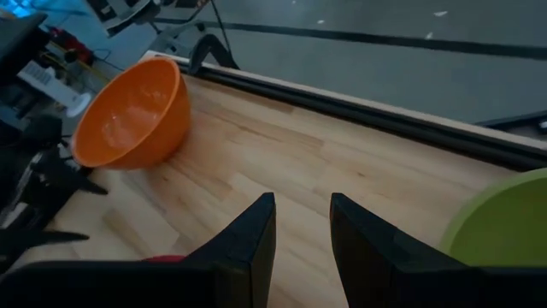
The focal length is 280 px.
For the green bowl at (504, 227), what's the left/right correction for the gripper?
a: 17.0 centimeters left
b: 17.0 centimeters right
b
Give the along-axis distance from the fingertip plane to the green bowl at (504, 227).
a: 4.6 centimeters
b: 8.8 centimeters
b
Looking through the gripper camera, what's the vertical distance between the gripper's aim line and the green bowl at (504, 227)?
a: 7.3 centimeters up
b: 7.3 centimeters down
b
